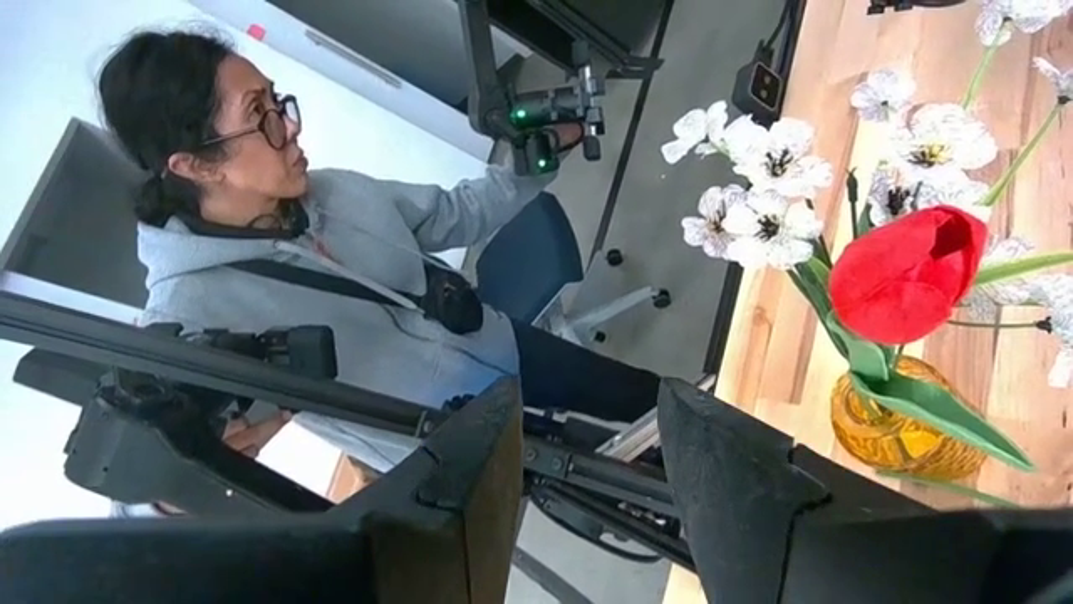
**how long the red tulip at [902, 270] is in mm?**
40 mm

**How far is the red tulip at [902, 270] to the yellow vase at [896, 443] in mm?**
244 mm

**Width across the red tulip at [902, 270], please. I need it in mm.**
28 mm

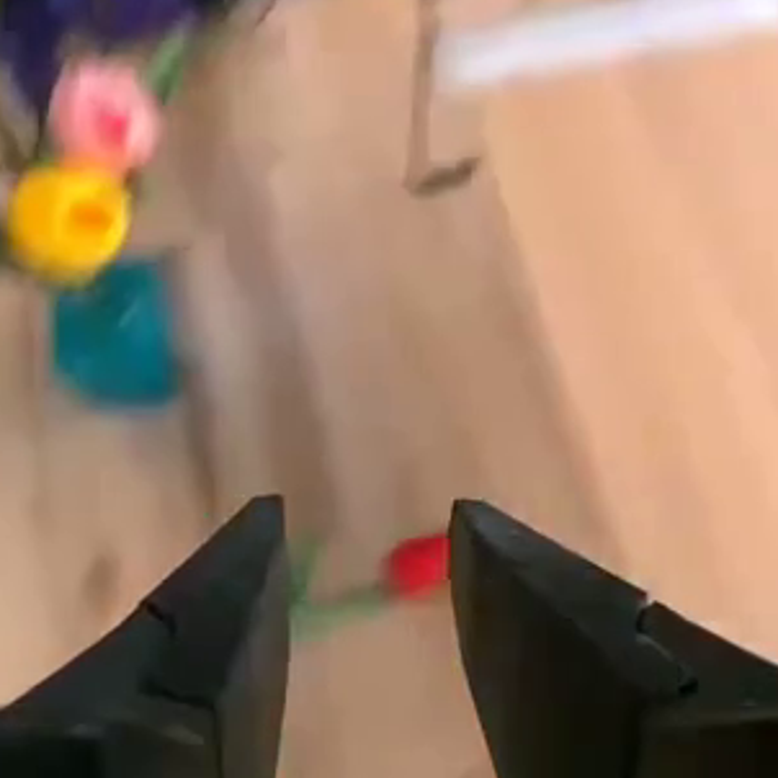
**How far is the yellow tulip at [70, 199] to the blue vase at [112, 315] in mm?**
215 mm

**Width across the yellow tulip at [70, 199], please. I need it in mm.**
35 mm

